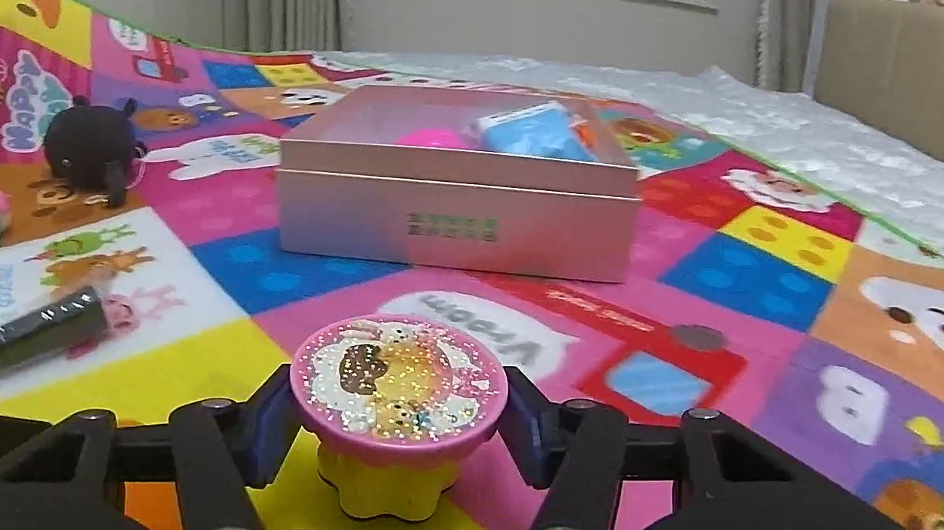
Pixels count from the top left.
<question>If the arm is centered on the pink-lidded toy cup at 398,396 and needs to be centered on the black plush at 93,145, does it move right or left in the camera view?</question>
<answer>left</answer>
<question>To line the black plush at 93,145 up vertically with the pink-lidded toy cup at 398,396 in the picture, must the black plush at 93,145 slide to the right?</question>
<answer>yes</answer>
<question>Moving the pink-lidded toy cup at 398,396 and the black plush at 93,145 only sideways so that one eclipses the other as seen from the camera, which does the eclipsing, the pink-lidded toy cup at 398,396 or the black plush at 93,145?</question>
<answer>the pink-lidded toy cup</answer>
